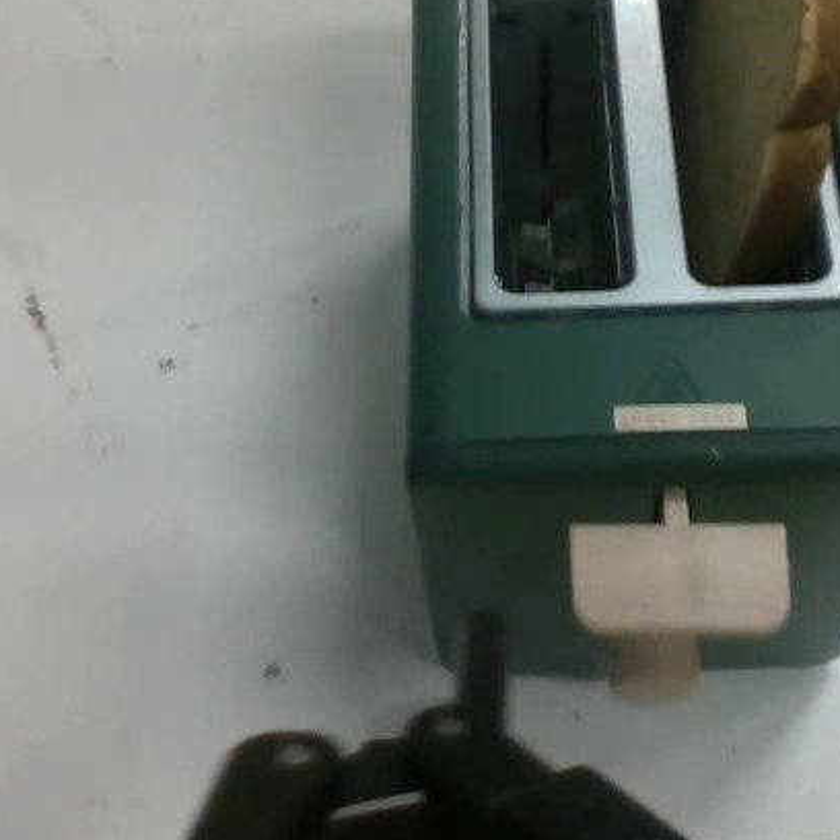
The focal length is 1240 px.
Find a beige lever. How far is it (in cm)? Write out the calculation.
Pixel: (682, 579)
Edge pixels: (584, 626), (786, 550)
Size in pixels = √((786 - 584)² + (626 - 550)²) = 216 px
Actual size ≈ 5.2 cm
Distance from the camera = focal length × actual size / size in pixels = 1240 × 5.2 / 216 = 29.9 cm
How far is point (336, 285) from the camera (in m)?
0.511
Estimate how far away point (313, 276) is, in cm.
51.3
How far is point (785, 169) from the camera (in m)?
0.313
